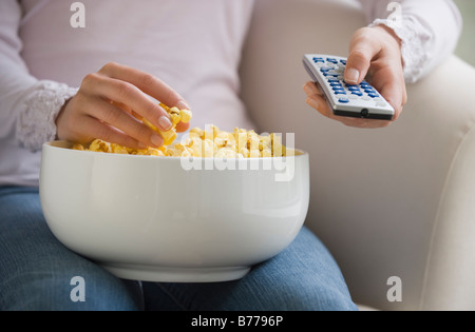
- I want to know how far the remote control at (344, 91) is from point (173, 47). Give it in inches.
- About 15.4 inches.
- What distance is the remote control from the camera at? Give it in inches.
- About 29.3 inches.
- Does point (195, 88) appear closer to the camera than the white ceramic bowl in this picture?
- No.
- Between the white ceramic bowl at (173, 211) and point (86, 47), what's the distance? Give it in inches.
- About 16.4 inches.
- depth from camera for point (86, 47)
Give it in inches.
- About 39.6 inches.
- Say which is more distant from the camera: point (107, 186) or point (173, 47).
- Point (173, 47).
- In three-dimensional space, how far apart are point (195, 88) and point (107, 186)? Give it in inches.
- About 16.1 inches.
